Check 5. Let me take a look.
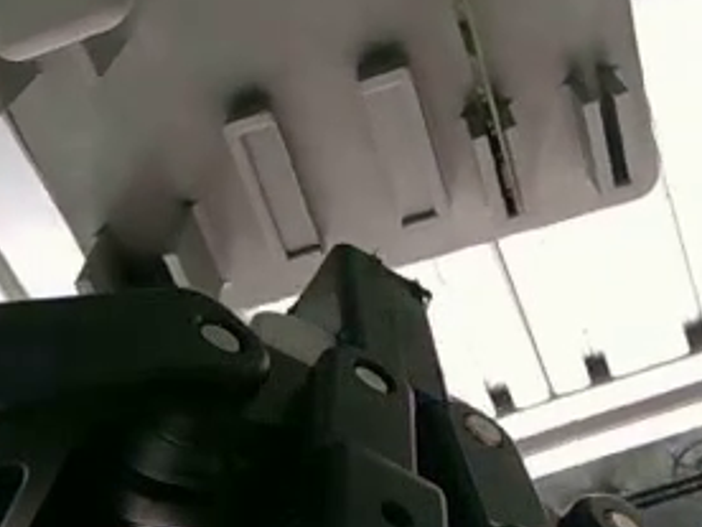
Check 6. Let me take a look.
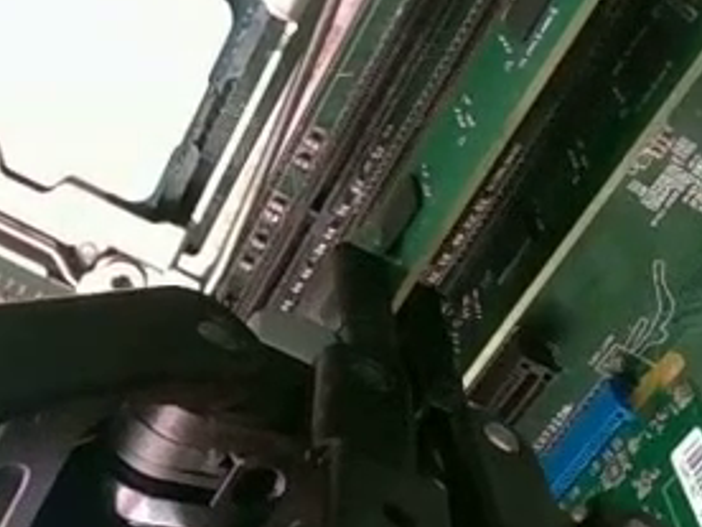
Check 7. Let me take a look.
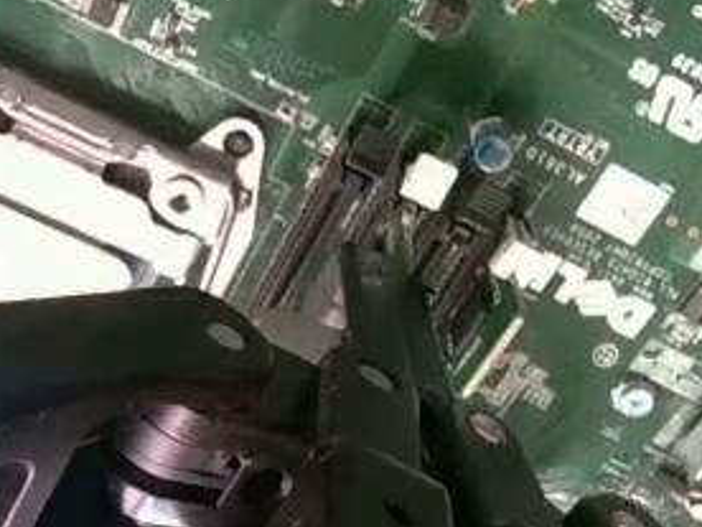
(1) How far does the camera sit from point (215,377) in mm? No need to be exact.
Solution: about 111 mm
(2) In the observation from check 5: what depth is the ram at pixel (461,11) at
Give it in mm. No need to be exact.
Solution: about 334 mm
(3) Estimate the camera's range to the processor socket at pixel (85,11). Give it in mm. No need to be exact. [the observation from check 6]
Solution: about 160 mm
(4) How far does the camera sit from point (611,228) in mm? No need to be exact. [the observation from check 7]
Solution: about 188 mm
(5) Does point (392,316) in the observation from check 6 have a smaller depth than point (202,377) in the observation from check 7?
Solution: no
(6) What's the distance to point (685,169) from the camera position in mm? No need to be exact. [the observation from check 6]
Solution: about 175 mm
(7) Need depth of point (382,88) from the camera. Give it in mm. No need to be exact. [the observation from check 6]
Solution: about 169 mm
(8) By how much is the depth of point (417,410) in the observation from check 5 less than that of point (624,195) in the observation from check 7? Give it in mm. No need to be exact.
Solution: 51 mm
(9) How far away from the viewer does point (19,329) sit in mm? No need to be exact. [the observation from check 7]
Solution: about 98 mm
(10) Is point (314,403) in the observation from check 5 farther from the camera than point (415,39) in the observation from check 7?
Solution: no
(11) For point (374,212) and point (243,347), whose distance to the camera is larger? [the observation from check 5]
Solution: point (374,212)
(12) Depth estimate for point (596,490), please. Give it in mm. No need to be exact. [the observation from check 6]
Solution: about 182 mm
